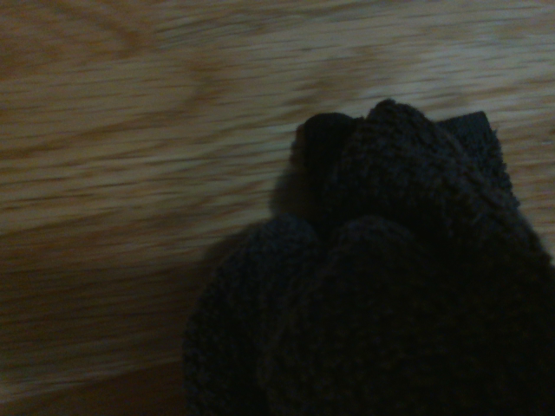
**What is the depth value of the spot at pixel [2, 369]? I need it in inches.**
6 in, roughly.

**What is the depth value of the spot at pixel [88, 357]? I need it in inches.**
6 in, roughly.

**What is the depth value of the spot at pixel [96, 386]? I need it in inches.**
6 in, roughly.

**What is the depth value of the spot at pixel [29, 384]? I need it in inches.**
6 in, roughly.

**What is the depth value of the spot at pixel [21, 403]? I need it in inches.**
6 in, roughly.

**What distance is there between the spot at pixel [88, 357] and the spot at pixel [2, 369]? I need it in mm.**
It comes to 24 mm.

